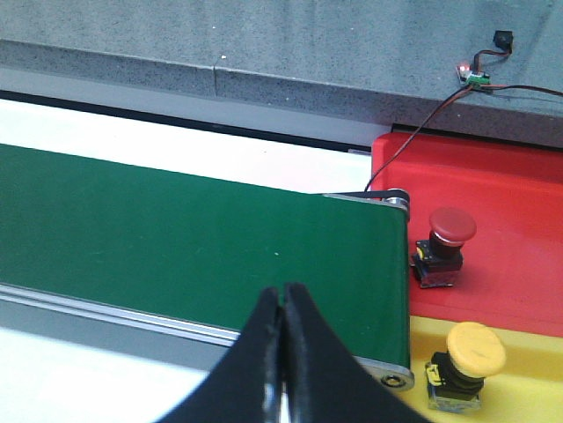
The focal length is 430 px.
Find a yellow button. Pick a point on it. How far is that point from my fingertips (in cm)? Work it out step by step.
Where the fingertips would meet: pixel (289, 320), depth: about 11.7 cm
Yellow button: pixel (476, 350), depth: about 28.8 cm
Ahead = object depth - fingertip depth = 28.8 - 11.7 = 17.1 cm
Right of the fingertips: about 12.7 cm
Down from the fingertips: about 6.6 cm
Total distance = sqrt(ahead^2 + right^2 + down^2) = sqrt(17.1^2 + 12.7^2 + 6.6^2) = 22.3 cm
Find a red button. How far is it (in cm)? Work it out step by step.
Pixel: (454, 225)
Edge pixels: (430, 224), (475, 224)
Apparent size = 475 - 430 = 45 px
Real size: about 3.7 cm
Depth = focal length * real size / apparent size = 430 * 3.7 / 45 = 35.4 cm
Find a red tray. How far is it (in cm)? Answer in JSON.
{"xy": [508, 185], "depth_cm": 52.4}
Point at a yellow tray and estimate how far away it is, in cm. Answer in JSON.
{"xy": [524, 394], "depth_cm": 34.5}
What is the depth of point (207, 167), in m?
0.530
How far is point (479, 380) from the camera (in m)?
0.293
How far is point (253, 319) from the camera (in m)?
0.093
